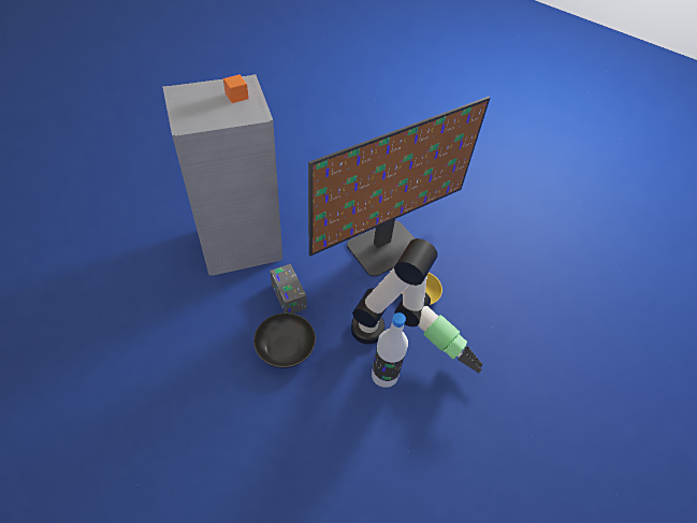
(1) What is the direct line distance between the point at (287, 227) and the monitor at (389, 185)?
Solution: 45 centimetres
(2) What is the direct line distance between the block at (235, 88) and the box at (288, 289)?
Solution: 58 centimetres
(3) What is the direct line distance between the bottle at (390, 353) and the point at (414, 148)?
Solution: 56 centimetres
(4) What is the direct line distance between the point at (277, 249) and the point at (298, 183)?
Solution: 37 centimetres
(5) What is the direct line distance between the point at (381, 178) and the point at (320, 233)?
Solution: 23 centimetres
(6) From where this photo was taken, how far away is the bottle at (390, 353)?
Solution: 128 centimetres
